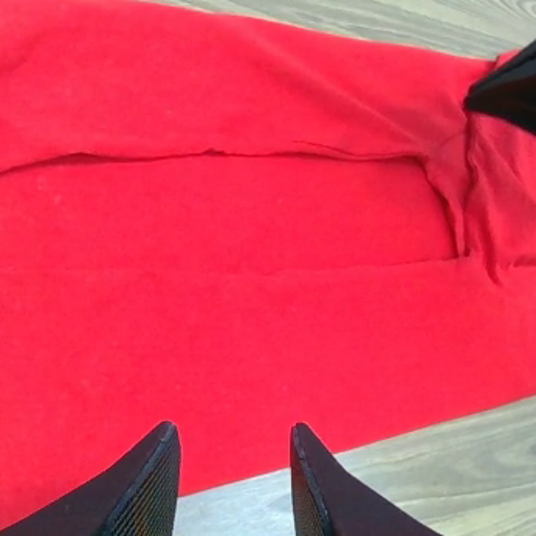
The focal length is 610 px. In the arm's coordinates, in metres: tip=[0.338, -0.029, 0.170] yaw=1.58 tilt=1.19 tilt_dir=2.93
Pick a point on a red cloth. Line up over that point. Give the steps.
Red cloth: pixel (116, 217)
Going straight down, the gripper lands at: (87, 475)
Offset right in the image ≈ 0.005 m
Offset up in the image ≈ 0.130 m
Image right, in the arm's axes = (cos(yaw), sin(yaw)) = (cos(1.58), sin(1.58)) = (-0.009, 1.000)
Image up, in the arm's axes = (-sin(yaw), cos(yaw)) = (-1.000, -0.009)
Move = offset right · image right + offset up · image up = 0.005 · (-0.009, 1.000) + 0.130 · (-1.000, -0.009) = (-0.130, 0.004) m
Goal = tip + move = (0.338, -0.029) + (-0.130, 0.004) = (0.208, -0.025) m
Length of the move = √((-0.130)² + 0.004²) = 0.130 m
Lined up already (within 0.02 m)? 0.130 ≥ 0.02, so no
